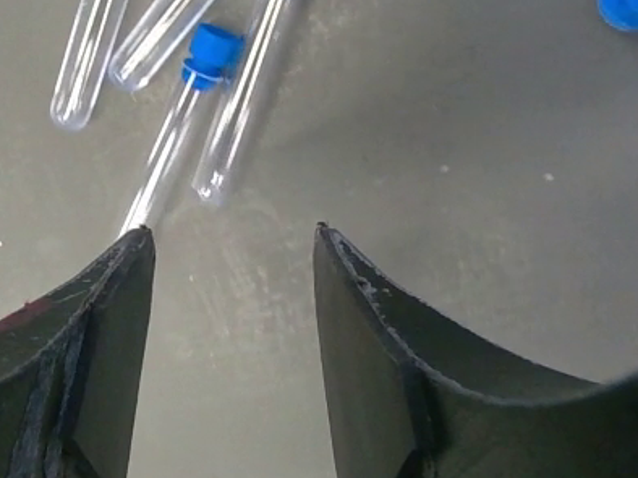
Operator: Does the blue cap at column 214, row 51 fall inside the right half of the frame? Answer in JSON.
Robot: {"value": "no"}
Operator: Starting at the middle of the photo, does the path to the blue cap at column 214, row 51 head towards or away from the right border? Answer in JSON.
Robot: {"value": "away from"}
